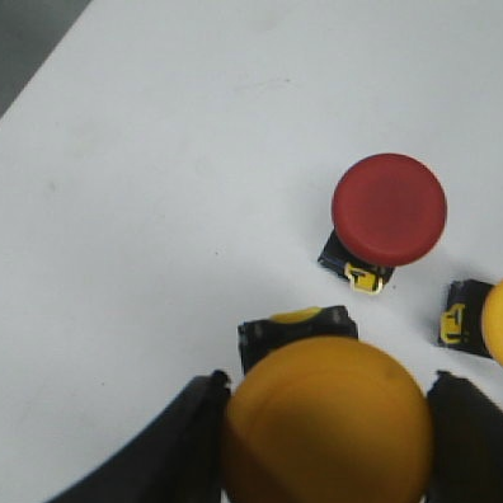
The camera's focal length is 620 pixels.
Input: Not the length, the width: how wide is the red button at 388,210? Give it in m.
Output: 0.037 m
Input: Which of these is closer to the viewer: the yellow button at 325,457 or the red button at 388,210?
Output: The yellow button
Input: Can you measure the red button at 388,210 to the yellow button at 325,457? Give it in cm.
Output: 11.0 cm
